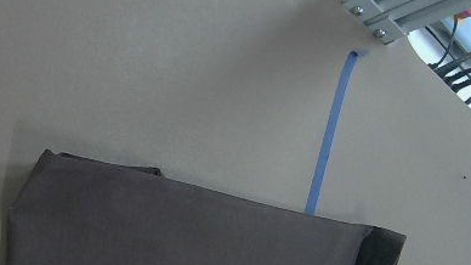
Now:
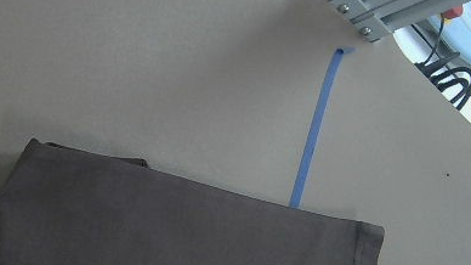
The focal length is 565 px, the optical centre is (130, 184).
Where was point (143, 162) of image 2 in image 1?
[158, 171]
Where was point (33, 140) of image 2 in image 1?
[46, 151]
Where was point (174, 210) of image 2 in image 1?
[188, 219]
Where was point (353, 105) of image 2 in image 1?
[368, 108]
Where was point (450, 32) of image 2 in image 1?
[464, 32]
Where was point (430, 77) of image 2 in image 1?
[444, 77]
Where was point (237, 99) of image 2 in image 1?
[250, 104]
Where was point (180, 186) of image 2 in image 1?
[194, 194]
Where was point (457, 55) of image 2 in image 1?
out of view
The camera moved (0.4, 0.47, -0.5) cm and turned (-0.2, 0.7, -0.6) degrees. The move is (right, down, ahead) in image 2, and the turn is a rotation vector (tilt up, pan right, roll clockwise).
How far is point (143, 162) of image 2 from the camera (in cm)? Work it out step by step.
In image 1: (158, 171)
Lens distortion: small
Without the rotation = (158, 171) rotated by (0.2, -0.7, 0.6) degrees = (151, 169)
Parallax in x = 151 - 143 = 8 px, too small to triangulate
Depth ≈ 36.3 cm
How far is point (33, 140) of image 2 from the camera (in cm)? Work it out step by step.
In image 1: (46, 151)
Lens distortion: small
Without the rotation = (46, 151) rotated by (0.2, -0.7, 0.6) degrees = (39, 148)
Parallax in y = 148 - 140 = 8 px, too small to triangulate
Depth ≈ 32.2 cm
